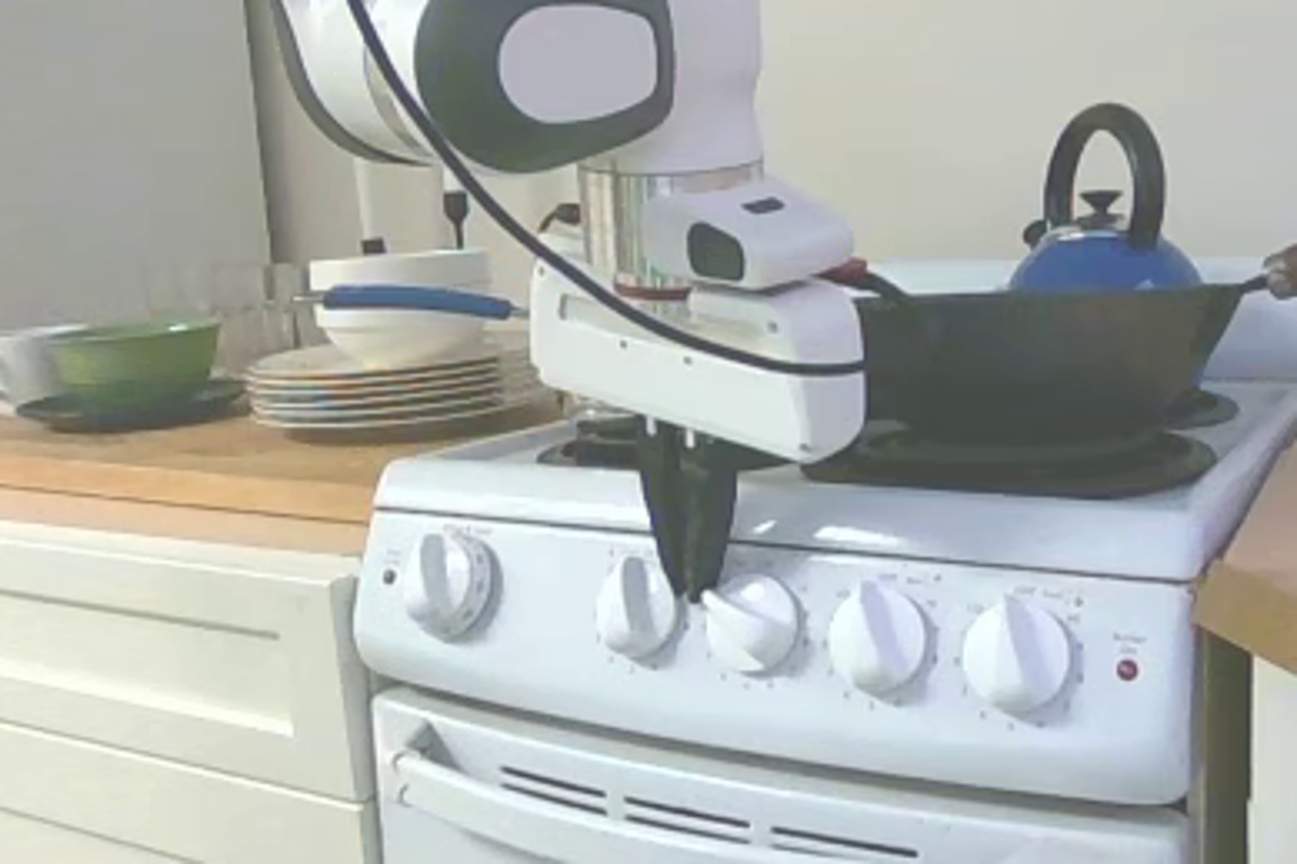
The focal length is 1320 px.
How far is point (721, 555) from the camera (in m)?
0.669
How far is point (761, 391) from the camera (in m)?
0.585
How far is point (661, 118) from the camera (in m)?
0.547
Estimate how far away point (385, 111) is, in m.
0.530
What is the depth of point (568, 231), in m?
0.674
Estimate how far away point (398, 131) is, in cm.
53.4
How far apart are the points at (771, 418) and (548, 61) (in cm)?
18.1
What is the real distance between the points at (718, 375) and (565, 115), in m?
0.146
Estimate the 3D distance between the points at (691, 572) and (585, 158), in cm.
22.7
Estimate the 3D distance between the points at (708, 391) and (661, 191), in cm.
9.6
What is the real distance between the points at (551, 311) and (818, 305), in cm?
17.0
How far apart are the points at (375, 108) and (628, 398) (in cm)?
18.8
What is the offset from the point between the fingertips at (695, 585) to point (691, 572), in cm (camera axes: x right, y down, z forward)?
0.0, -1.0, -1.8
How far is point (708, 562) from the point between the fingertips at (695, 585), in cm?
2.1
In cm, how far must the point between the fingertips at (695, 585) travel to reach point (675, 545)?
2.8
